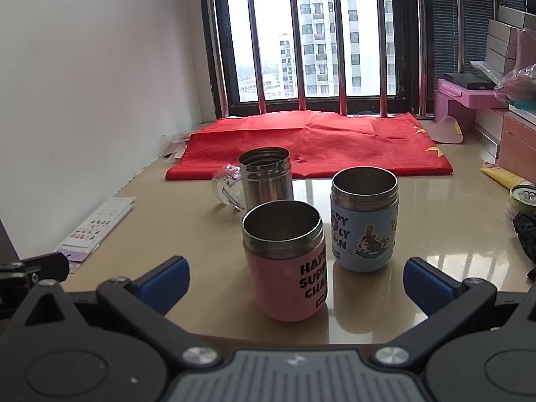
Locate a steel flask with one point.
column 266, row 179

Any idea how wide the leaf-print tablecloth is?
The camera can't see the leaf-print tablecloth from here.

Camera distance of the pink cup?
Around 29.4 cm.

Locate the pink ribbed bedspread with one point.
I don't see a pink ribbed bedspread.

